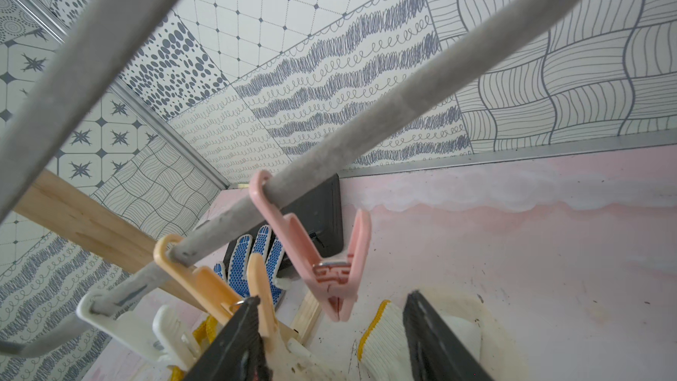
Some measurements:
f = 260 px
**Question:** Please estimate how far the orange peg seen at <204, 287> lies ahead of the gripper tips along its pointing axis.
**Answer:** 0.9 inches

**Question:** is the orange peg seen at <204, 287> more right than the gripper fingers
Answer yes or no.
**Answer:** no

